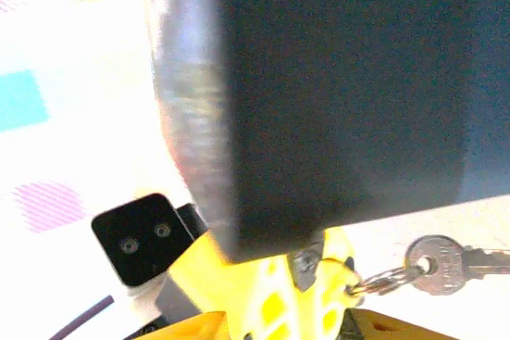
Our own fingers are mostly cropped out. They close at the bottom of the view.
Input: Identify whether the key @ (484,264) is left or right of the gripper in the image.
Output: The key @ (484,264) lies to the gripper's right.
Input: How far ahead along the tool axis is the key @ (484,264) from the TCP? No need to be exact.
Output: The forward distance from the fingertips along the approach axis to the key @ (484,264) is 0.04 m.
